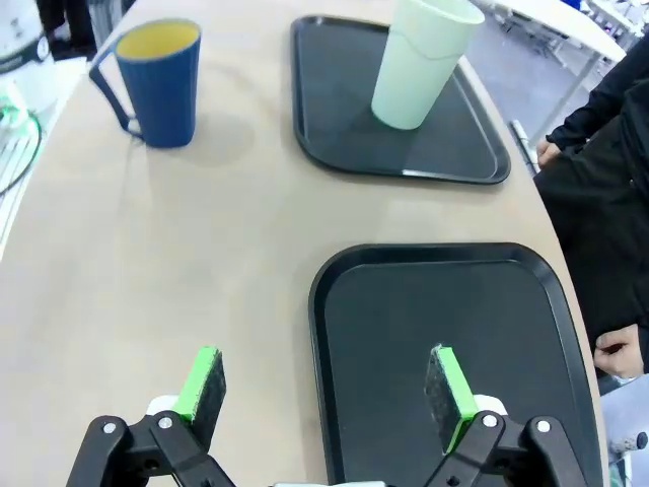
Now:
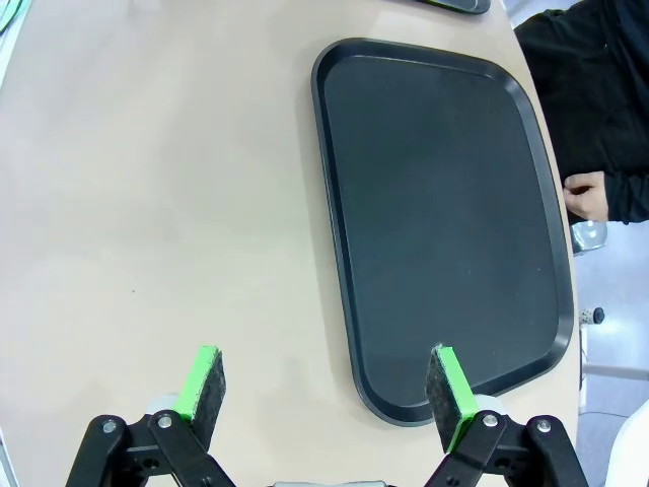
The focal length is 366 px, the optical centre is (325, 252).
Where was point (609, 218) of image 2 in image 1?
[644, 372]
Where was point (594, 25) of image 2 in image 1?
[617, 158]
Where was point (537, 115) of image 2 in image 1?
[565, 289]
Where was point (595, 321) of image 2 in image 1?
[639, 446]
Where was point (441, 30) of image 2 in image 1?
[456, 212]
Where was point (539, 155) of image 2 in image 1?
[569, 339]
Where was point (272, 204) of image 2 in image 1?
[266, 448]
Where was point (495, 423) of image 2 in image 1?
on the gripper
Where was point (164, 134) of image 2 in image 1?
[153, 364]
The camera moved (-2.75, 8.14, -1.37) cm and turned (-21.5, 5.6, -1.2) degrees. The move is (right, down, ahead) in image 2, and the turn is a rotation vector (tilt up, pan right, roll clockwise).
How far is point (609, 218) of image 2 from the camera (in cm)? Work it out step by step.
Match in image 1: (644, 372)
Lens distortion: too large to triangulate
Depth by eye ≈ 45.1 cm
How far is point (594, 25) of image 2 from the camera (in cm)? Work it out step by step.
Match in image 1: (617, 158)
Lens distortion: too large to triangulate
Depth by eye ≈ 36.6 cm
